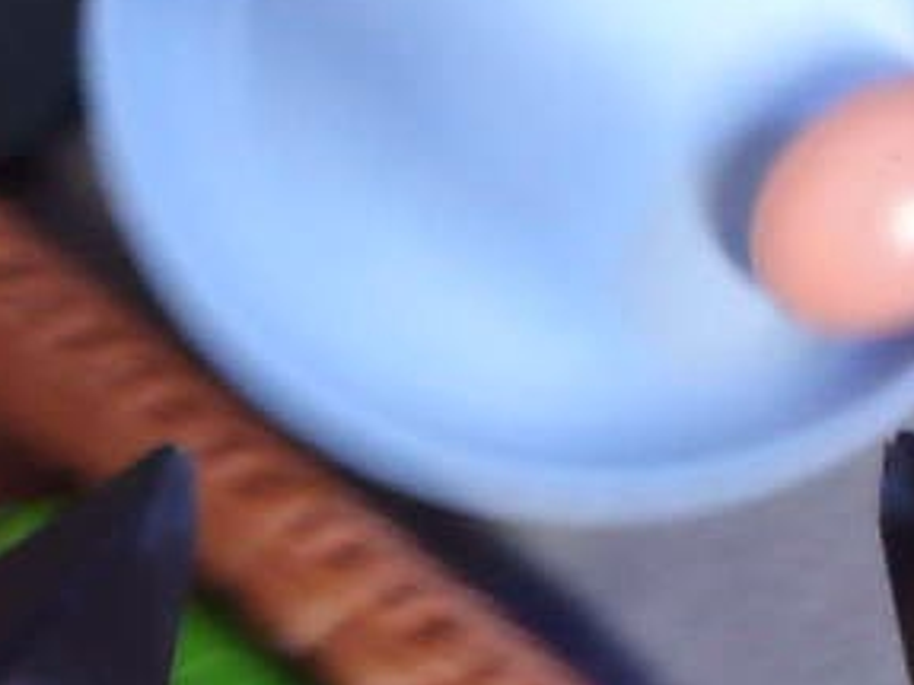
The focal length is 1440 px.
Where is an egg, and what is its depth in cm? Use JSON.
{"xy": [890, 208], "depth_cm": 30.9}
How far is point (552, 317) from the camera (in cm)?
34.4
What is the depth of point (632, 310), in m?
0.347
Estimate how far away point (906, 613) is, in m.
0.118
